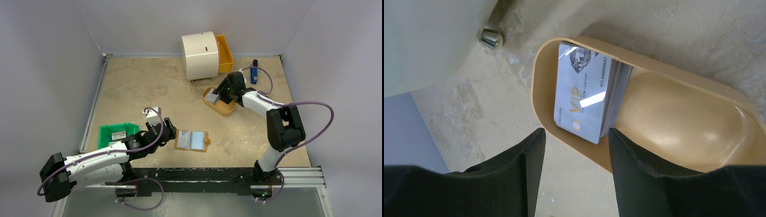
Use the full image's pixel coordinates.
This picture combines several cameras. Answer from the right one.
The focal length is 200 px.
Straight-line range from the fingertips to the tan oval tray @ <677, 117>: 8.9 cm.
